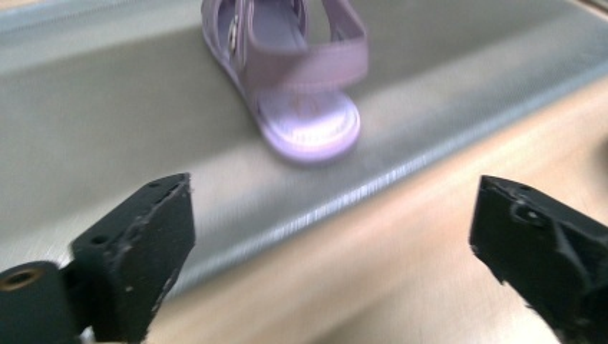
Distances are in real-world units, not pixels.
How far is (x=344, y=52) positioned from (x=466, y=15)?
0.590 ft

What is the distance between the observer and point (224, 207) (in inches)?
6.05

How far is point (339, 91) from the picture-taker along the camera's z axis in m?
0.179

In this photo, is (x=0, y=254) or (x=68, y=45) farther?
(x=68, y=45)

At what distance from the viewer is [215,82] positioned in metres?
0.203

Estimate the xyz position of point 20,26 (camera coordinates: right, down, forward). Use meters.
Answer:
(-0.217, -0.112, 0.237)

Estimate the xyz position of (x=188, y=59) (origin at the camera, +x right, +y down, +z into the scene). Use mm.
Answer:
(-80, -78, 216)

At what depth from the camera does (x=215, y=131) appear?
0.591ft

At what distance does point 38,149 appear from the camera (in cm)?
17.3

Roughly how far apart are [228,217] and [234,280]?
2.9cm

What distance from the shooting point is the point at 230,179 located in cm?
16.2

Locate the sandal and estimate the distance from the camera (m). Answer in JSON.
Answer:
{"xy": [290, 68], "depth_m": 0.131}

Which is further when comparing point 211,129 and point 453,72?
point 453,72

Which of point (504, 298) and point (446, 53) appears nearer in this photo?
point (504, 298)

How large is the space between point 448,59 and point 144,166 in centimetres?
20.8

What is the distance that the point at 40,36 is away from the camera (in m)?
0.231

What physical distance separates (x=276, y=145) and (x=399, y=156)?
6.7cm

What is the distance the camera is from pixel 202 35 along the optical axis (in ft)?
0.759
